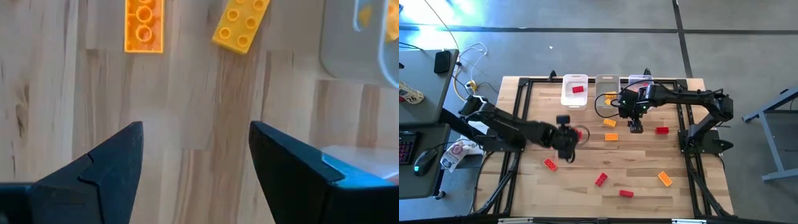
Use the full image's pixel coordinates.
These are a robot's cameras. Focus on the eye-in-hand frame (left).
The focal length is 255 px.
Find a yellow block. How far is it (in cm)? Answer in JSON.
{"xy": [244, 11], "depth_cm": 21.3}
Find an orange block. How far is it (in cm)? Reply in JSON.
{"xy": [144, 13], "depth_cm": 21.4}
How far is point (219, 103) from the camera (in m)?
0.237
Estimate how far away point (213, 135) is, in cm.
24.0
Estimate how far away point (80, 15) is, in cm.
23.5
